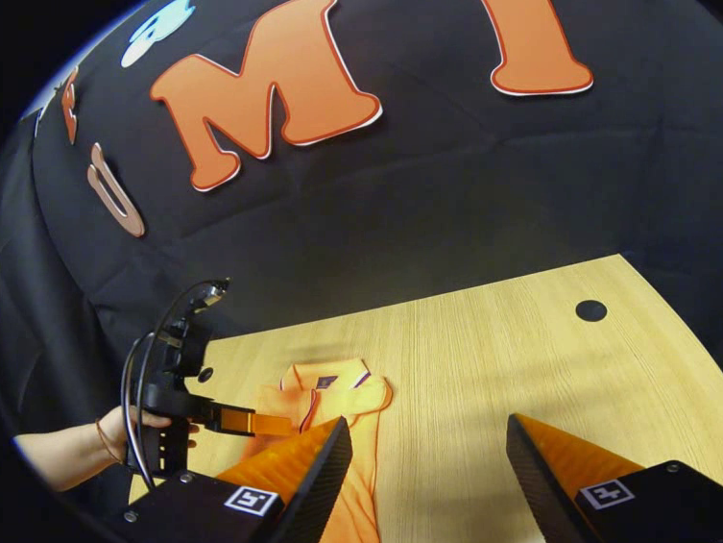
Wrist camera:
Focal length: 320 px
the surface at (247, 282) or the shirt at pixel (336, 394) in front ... shirt at pixel (336, 394)
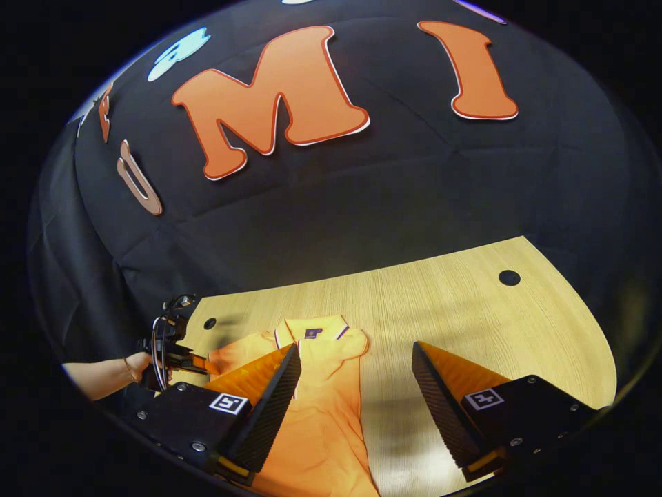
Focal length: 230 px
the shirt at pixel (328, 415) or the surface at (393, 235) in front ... shirt at pixel (328, 415)
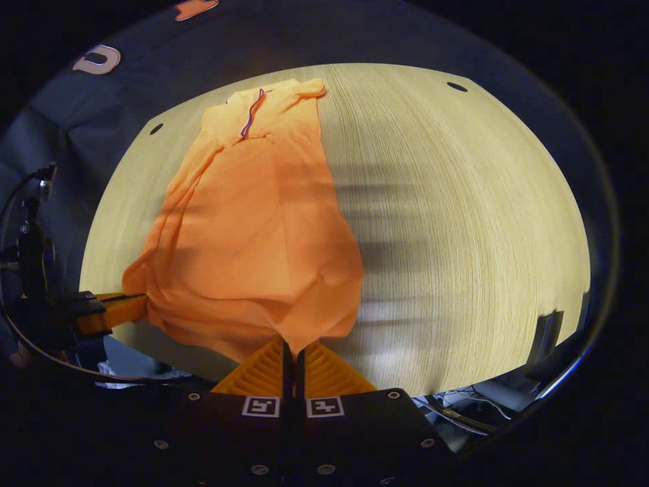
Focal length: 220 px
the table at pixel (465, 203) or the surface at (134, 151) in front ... table at pixel (465, 203)
